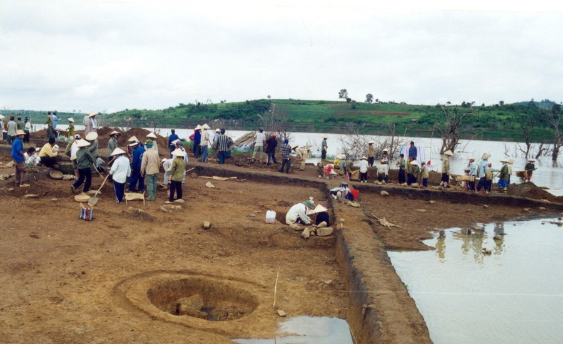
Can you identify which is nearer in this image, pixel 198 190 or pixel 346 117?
pixel 198 190

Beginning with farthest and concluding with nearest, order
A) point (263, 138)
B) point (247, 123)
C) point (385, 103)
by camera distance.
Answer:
point (385, 103) → point (247, 123) → point (263, 138)

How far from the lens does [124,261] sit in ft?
27.9

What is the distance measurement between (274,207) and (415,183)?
773cm

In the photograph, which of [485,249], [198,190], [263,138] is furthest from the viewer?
[263,138]

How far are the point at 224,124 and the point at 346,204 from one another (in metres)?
31.9

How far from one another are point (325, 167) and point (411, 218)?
6.52 metres

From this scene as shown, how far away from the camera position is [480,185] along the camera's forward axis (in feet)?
60.8

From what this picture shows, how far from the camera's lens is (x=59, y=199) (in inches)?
469

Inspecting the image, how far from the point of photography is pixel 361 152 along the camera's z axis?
1155 inches

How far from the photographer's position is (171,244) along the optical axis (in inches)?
383

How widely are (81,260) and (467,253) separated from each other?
28.1 ft

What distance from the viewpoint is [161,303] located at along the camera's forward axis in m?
7.53

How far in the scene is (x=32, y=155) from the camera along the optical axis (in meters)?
14.3

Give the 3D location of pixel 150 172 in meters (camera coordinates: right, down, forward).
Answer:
(-3.28, 0.01, 12.51)

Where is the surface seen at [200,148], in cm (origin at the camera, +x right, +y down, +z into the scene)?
(-358, -104, 2209)

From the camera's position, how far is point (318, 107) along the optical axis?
69.9m

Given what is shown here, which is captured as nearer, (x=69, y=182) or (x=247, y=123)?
(x=69, y=182)

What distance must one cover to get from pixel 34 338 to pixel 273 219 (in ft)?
23.1

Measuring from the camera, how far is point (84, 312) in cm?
629

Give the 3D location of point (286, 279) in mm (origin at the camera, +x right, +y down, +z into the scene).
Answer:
(81, 1870, 8672)

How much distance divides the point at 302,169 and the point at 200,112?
43126 millimetres

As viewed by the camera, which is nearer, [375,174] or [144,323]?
[144,323]
